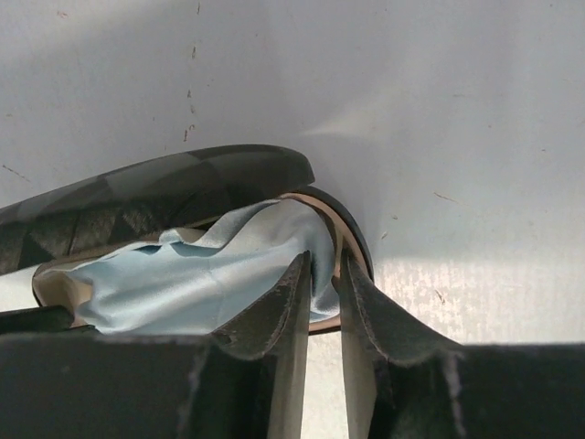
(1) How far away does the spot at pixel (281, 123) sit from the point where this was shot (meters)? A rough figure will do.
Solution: 0.15
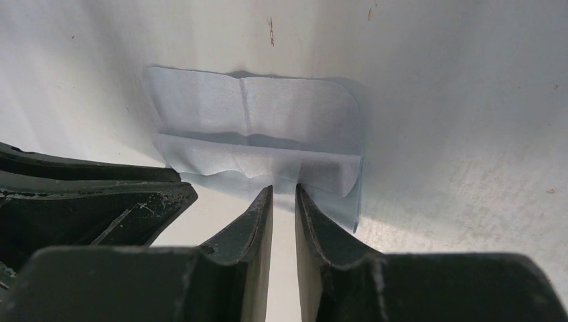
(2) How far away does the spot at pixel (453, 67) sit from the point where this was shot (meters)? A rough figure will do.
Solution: 0.09
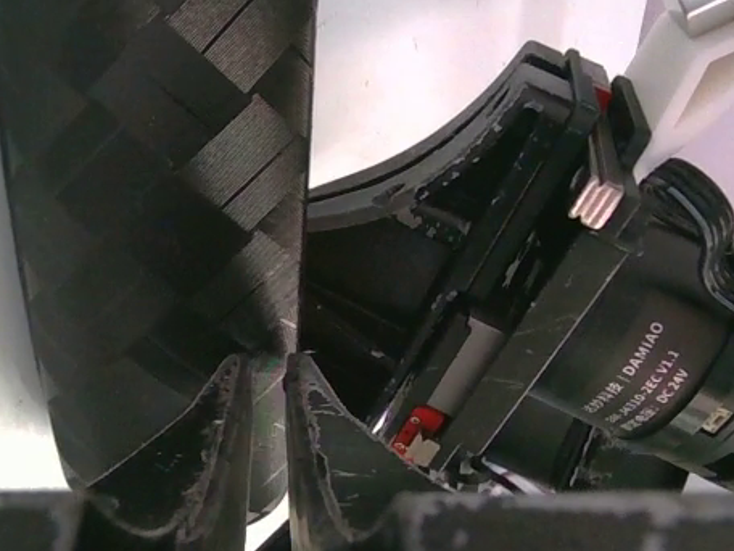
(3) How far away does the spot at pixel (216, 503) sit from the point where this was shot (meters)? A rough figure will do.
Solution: 0.07
